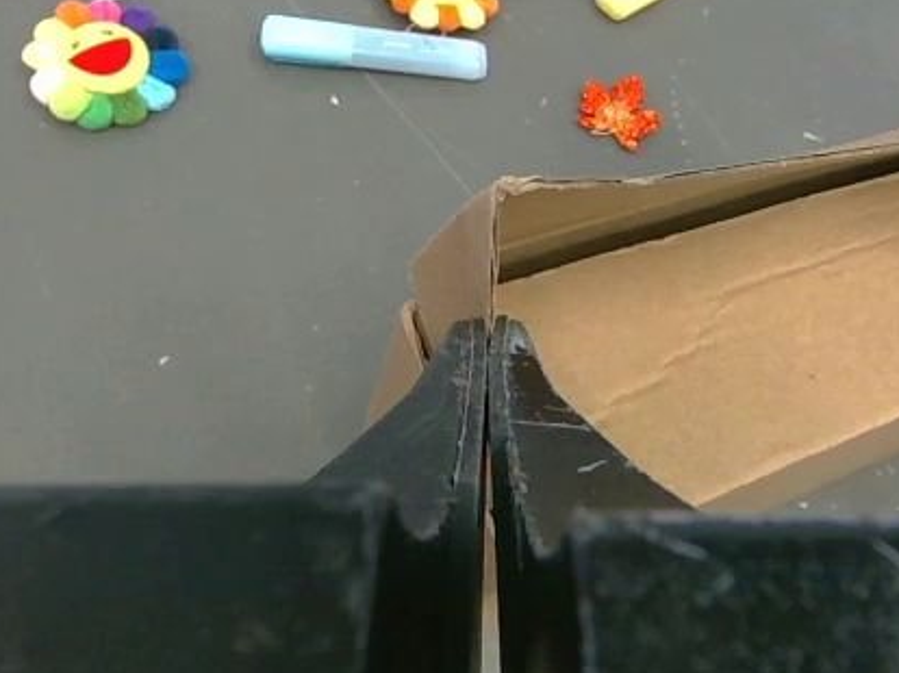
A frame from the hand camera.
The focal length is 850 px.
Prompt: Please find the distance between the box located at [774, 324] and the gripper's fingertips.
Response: about 3.2 in

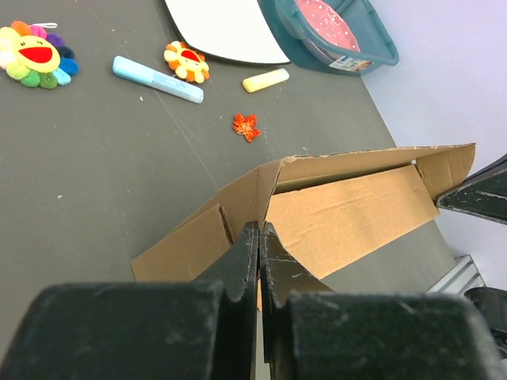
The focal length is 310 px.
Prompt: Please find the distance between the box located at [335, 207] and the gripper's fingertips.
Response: about 3.7 in

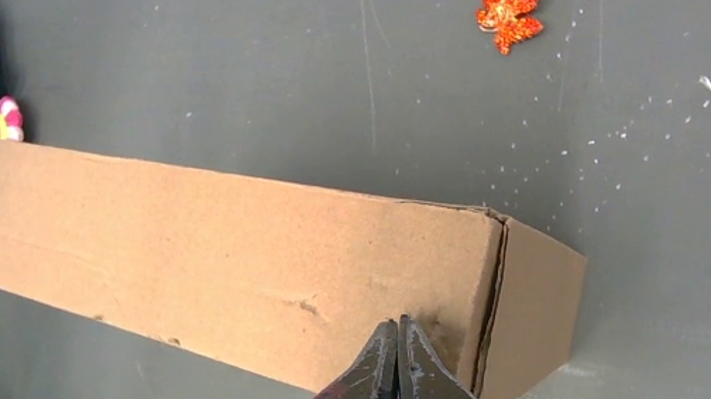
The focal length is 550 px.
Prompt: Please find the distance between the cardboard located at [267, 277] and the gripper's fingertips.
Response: about 1.9 in

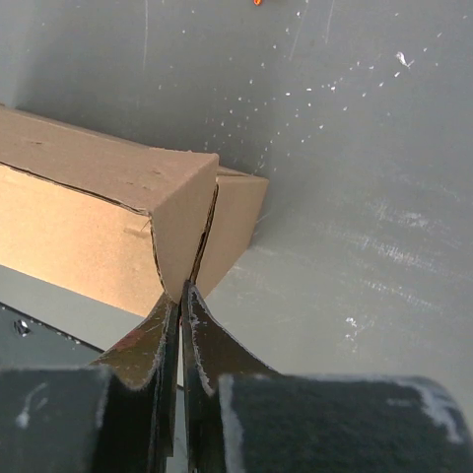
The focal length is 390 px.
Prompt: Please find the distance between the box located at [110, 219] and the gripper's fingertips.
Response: about 1.5 in

